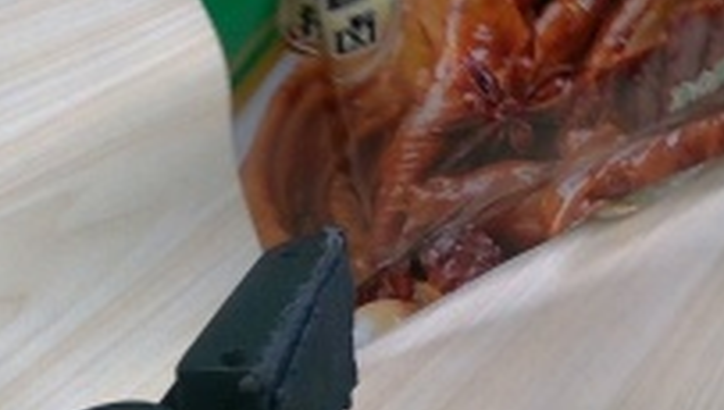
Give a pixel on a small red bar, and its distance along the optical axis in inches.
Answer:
I can't find the small red bar in this picture.
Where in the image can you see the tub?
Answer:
I can't tell, because I don't see any tub.
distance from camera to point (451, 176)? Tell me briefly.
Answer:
About 7.1 inches.
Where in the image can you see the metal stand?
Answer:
I can't find the metal stand in this picture.
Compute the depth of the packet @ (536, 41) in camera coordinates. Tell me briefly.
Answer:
It's about 6.8 inches away.
